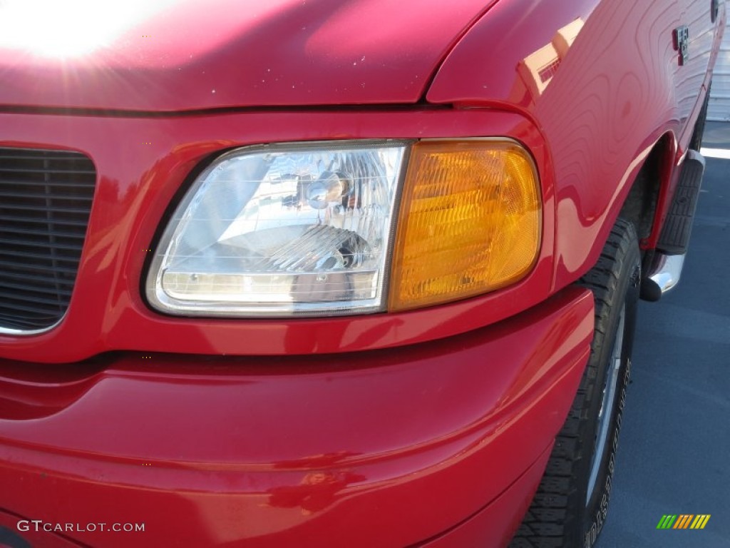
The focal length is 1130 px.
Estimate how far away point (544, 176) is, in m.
1.47
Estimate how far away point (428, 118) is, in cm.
139.0
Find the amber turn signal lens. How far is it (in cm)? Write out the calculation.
Pixel: (464, 221)
Edges: (413, 307), (511, 141)
Size in the image = sqrt((511 - 413)**2 + (307 - 141)**2) = 193 px
Real size ~ 24.7 cm
Distance from the camera = focal length * real size / size in the image = 1130 * 24.7 / 193 = 144.6 cm
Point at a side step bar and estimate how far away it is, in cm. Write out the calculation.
Pixel: (676, 232)
Edges: (654, 300), (698, 153)
Size in the image = sqrt((698 - 654)**2 + (300 - 153)**2) = 153 px
Real size ~ 37.8 cm
Distance from the camera = focal length * real size / size in the image = 1130 * 37.8 / 153 = 279.2 cm
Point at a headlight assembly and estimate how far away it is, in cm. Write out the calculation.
Pixel: (348, 227)
Edges: (155, 253), (538, 204)
Size in the image = sqrt((538 - 155)**2 + (253 - 204)**2) = 386 px
Real size ~ 49.2 cm
Distance from the camera = focal length * real size / size in the image = 1130 * 49.2 / 386 = 144.0 cm
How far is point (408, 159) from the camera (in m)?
1.41
